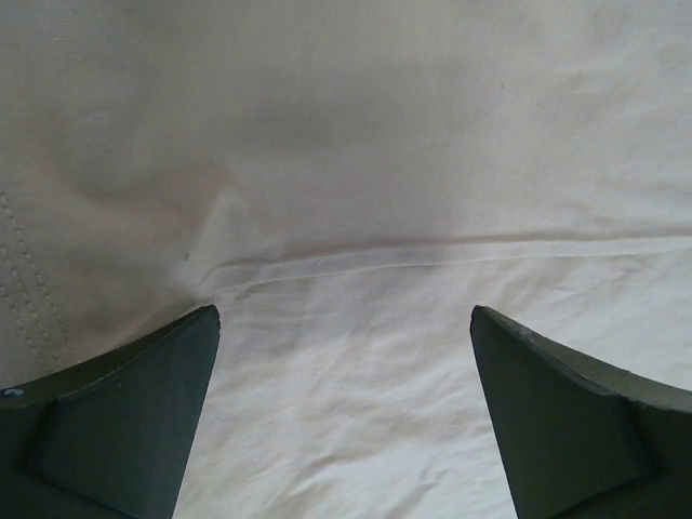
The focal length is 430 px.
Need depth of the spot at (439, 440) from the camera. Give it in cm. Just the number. 23.3
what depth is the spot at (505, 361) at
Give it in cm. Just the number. 11.7
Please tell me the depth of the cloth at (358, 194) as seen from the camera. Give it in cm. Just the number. 14.7
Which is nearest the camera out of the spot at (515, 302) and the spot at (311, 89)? spot at (311, 89)
